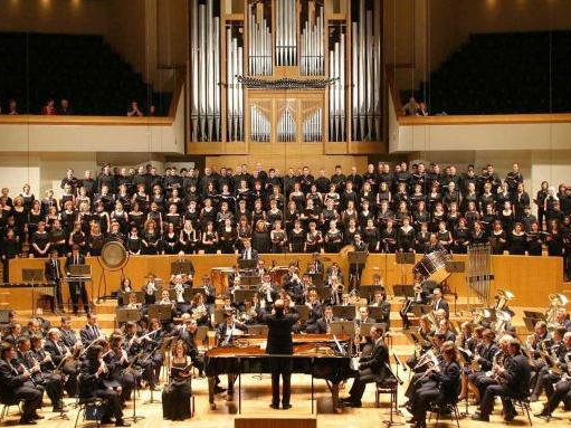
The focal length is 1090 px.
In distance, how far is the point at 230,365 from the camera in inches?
493

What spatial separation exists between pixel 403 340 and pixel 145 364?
4562 millimetres

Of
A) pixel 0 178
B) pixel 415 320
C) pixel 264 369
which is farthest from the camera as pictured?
pixel 0 178

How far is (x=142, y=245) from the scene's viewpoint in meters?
18.5

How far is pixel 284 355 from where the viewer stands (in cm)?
1228

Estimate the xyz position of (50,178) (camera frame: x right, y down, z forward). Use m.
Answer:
(-4.84, -0.74, 22.49)

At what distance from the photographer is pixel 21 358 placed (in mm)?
12582

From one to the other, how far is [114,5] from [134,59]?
142 cm

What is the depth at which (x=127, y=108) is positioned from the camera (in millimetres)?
23039

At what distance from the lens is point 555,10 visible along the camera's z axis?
24.0 metres

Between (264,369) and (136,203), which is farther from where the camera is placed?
(136,203)

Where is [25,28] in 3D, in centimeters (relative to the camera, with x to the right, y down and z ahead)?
(-575, -410, 2411)

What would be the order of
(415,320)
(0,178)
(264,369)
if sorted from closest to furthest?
(264,369), (415,320), (0,178)

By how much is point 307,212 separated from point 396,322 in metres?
3.01

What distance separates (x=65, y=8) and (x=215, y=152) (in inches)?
202

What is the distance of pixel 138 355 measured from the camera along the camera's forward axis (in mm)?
12911

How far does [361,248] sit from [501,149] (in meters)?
5.17

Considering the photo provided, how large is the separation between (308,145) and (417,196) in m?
3.99

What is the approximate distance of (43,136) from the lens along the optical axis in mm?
21775

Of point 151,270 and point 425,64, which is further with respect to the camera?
point 425,64

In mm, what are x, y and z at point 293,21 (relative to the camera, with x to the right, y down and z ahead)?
(162, -3985, 22562)

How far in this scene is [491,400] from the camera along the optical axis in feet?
40.5

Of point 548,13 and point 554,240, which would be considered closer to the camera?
point 554,240
